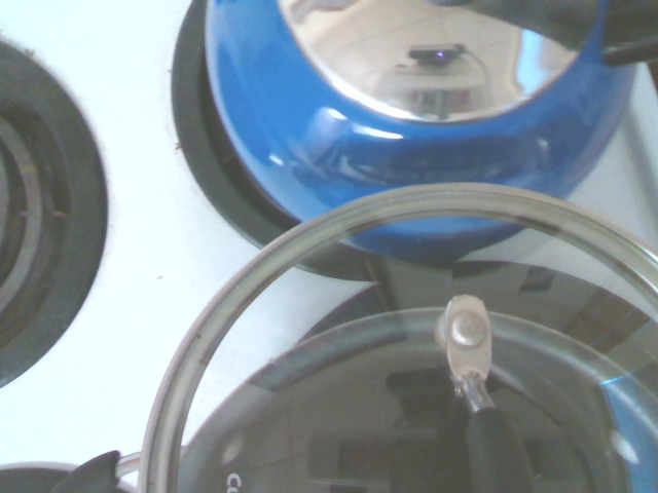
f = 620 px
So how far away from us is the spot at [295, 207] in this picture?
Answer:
Approx. 227 mm
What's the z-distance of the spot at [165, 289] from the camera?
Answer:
Approx. 293 mm
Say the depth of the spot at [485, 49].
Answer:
Approx. 178 mm
